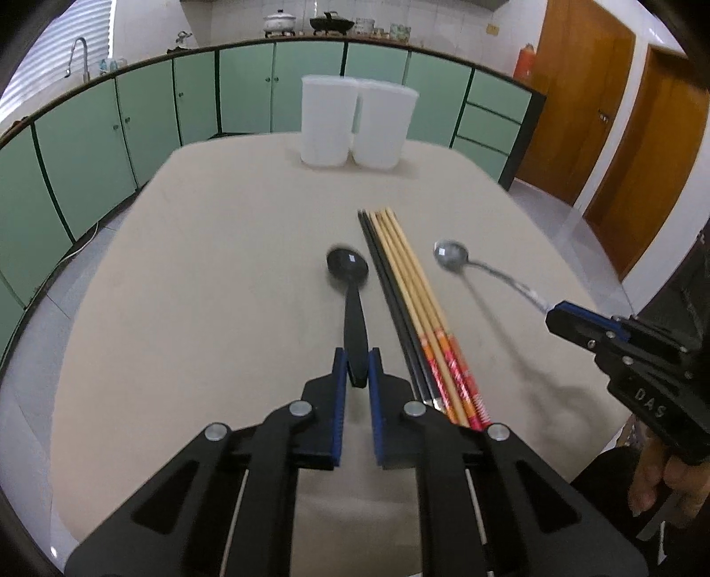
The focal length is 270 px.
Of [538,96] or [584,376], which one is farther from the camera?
[538,96]

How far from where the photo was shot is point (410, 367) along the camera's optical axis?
172 mm

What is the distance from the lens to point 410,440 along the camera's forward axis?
0.223 feet

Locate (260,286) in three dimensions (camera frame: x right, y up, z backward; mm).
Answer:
(-75, 3, -204)

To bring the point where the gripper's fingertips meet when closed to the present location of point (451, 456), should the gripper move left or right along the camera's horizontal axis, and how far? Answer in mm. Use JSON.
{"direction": "right", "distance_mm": 24}

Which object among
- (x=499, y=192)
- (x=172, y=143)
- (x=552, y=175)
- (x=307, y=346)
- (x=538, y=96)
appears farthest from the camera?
(x=552, y=175)

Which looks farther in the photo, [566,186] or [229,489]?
[566,186]

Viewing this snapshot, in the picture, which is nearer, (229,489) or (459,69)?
(229,489)

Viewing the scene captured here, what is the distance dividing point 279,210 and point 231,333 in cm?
14.9

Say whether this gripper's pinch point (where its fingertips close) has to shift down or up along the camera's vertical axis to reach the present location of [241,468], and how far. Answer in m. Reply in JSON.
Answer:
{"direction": "down", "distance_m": 0.017}

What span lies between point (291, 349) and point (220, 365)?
49 mm

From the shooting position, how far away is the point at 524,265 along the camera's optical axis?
0.888ft

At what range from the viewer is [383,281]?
0.220m

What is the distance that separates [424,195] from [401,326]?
0.702 feet

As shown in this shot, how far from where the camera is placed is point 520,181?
1.921 m

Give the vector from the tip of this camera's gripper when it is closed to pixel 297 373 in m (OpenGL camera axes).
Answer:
(-0.037, -0.018, -0.033)

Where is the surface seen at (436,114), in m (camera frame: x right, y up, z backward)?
(0.475, 1.039, -1.325)

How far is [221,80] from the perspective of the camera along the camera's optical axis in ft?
4.365

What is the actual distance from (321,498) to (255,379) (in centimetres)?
8.3

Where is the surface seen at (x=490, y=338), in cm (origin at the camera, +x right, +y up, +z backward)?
(10.7, -3.9, -19.9)

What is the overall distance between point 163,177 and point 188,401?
34.2cm

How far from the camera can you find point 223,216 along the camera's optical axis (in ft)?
0.835

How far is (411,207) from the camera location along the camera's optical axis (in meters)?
0.307

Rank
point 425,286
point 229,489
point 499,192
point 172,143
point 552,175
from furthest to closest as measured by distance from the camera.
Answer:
point 552,175 → point 172,143 → point 499,192 → point 425,286 → point 229,489

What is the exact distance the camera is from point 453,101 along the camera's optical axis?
1233mm

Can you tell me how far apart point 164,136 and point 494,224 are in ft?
5.858

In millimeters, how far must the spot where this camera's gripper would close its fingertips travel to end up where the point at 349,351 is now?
6
